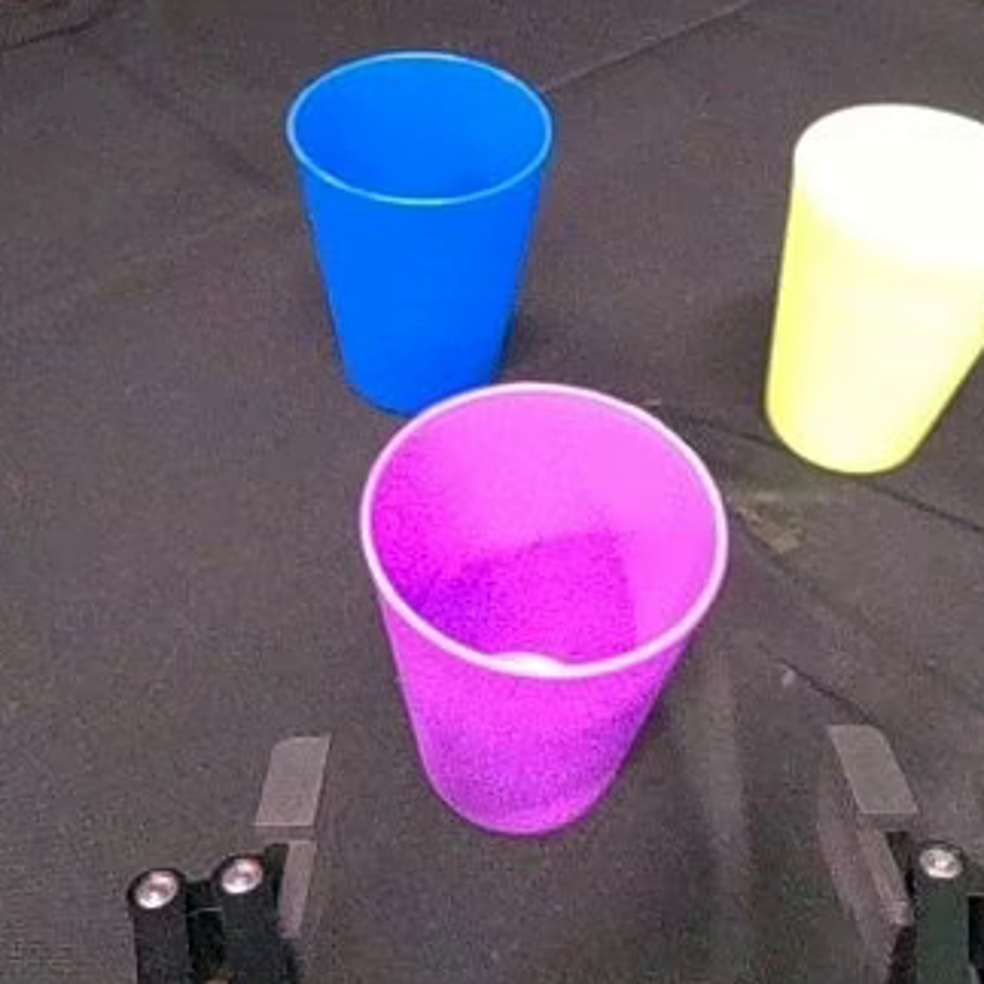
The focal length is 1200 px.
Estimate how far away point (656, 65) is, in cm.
47.1
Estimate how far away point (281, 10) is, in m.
0.482
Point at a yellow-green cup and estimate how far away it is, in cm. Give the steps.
Position in the image: (927, 217)
Opposite edges: (897, 465), (940, 111)
Apparent size = sqrt((940 - 897)^2 + (465 - 111)^2) = 357 px
Actual size ≈ 9.3 cm
Depth = focal length * actual size / apparent size = 1200 * 9.3 / 357 = 31.3 cm
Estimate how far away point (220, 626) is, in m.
0.285
